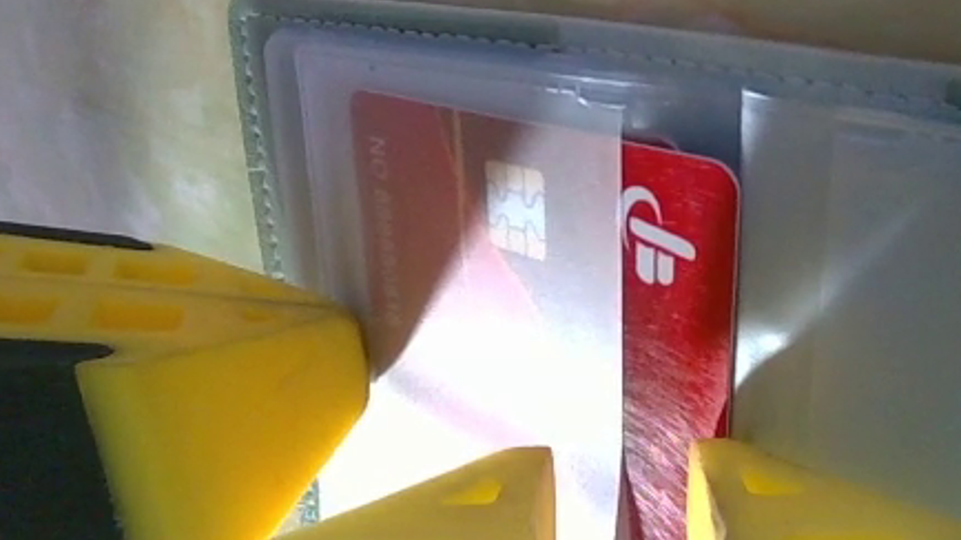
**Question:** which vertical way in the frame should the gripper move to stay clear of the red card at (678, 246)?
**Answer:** down

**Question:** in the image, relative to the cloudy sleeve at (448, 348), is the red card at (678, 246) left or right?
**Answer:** right

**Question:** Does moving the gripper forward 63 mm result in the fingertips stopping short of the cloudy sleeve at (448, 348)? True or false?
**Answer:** false

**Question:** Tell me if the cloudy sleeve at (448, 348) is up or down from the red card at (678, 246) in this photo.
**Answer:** down

